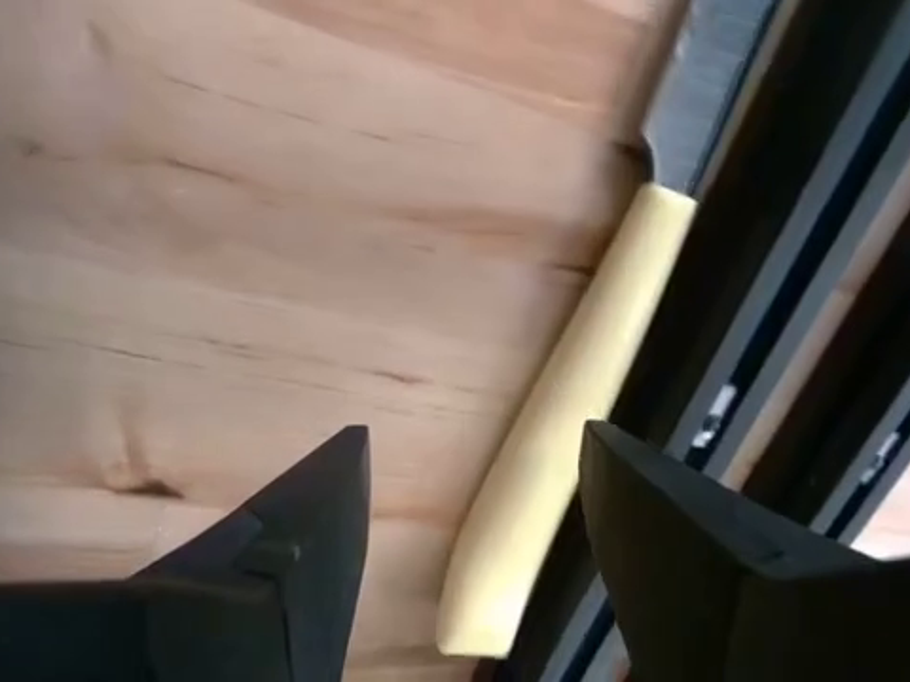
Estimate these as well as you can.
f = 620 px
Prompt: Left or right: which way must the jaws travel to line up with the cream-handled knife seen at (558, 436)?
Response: right

